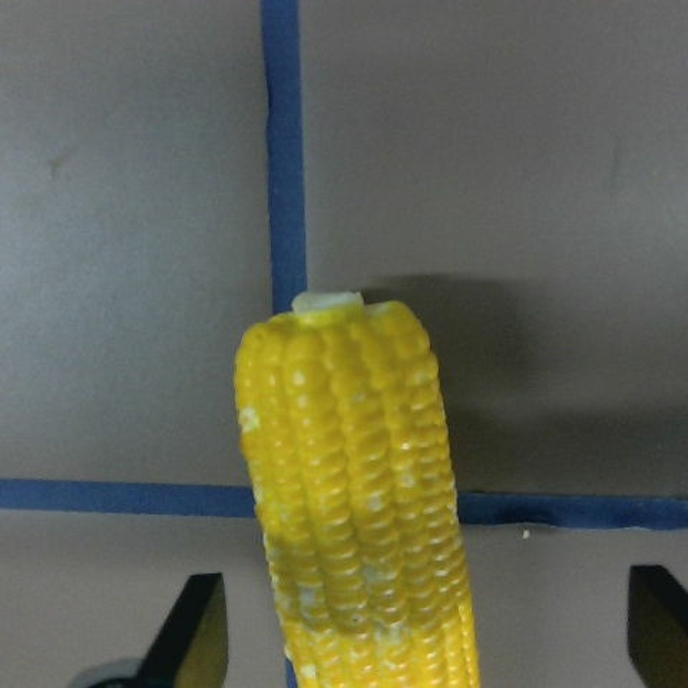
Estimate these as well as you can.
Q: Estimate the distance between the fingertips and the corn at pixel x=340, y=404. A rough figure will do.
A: 5 cm
